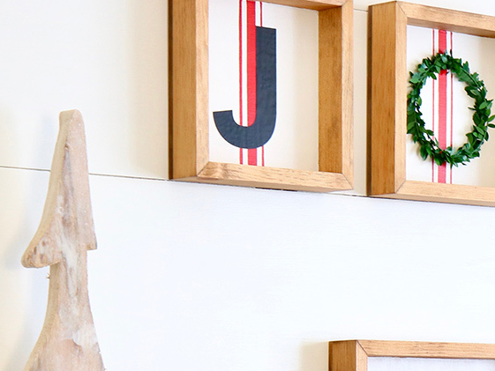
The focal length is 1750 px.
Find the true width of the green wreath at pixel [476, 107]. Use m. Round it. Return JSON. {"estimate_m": 0.1}
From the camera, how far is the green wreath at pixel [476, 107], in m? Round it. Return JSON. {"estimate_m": 1.5}
